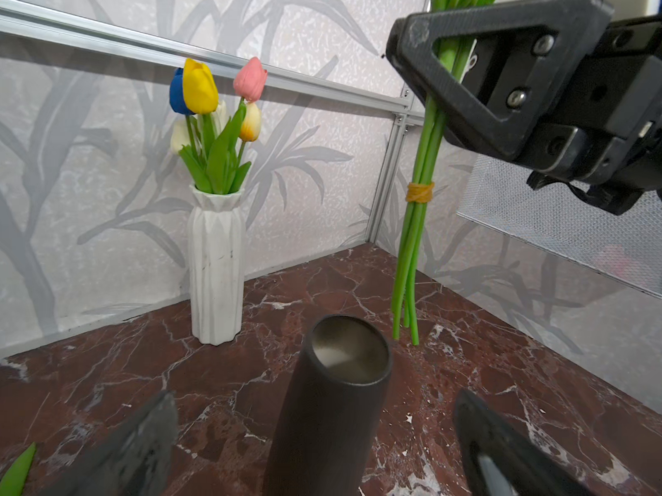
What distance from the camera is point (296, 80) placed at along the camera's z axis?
513mm

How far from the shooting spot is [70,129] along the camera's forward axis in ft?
1.14

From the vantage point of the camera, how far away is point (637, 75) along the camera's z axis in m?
0.12

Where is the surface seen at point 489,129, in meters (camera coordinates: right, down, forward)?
(0.078, -0.055, 0.143)

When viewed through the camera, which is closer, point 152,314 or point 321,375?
point 321,375

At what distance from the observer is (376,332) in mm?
234

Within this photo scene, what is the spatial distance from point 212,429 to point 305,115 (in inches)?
21.96

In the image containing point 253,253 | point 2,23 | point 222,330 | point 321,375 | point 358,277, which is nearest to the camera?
point 321,375

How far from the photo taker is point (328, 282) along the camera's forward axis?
0.68 metres

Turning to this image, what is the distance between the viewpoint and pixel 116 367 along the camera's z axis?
381 millimetres

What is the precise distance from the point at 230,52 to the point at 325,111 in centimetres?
24.1

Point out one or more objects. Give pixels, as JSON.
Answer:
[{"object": "mustard-yellow band", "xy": [419, 191]}]

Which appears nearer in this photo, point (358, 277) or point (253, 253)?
point (253, 253)

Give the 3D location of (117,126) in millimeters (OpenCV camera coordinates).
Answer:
(-308, -164, 382)

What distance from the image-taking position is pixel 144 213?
45.3 cm

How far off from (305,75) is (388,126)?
35.9 centimetres

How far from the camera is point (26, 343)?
1.298 ft

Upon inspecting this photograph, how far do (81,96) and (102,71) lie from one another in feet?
0.13
